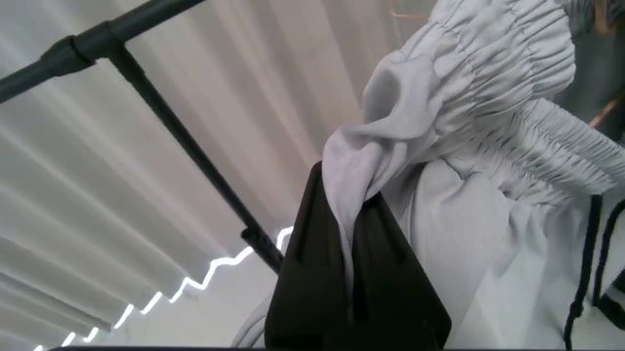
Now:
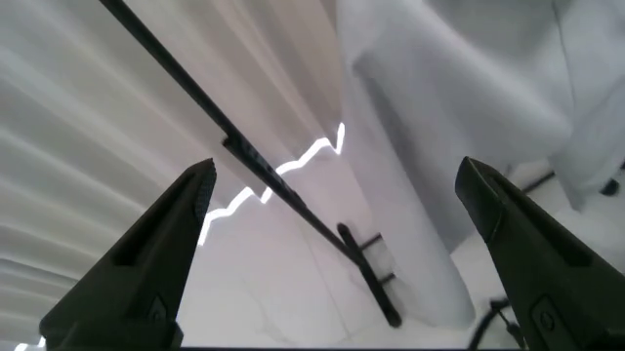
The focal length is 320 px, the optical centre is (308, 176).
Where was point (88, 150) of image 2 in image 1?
[117, 192]
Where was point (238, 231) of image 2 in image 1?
[241, 286]
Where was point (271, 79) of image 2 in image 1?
[298, 149]
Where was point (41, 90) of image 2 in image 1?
[91, 137]
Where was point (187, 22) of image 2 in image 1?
[230, 94]
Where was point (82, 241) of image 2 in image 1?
[91, 272]
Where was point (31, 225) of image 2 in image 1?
[49, 252]
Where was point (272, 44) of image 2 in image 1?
[305, 119]
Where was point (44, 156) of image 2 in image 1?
[77, 193]
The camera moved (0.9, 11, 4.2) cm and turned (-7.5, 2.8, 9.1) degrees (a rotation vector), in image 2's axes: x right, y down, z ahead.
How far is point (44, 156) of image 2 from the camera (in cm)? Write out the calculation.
In image 1: (77, 193)
Lens distortion: small
With the camera's turn undone = (77, 193) rotated by (7.5, -2.8, -9.1) degrees = (56, 190)
Disparity in y = 190 - 156 = 34 px
Pixels from centre = 190 - 176 = 14 px
Depth = (focal length * move down - pixels from centre * move ahead) / disparity = (320 * 11 - 14 * 4.2) / 34 = (3520 - 58.8) / 34 = 3461.2 / 34 = 101.8 cm
